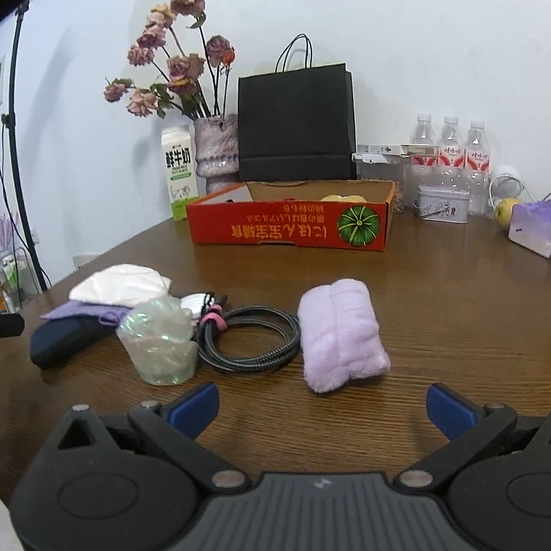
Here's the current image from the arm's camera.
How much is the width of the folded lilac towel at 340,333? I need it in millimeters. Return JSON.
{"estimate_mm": 52}

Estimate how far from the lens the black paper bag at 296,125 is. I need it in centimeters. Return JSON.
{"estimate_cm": 58.7}

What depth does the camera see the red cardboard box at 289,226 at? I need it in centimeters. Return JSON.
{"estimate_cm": 45.2}

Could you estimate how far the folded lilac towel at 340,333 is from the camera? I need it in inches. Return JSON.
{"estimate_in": 7.9}

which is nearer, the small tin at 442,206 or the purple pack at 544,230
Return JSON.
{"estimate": "purple pack"}

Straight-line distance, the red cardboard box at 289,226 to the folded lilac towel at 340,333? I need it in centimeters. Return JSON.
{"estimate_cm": 29.3}

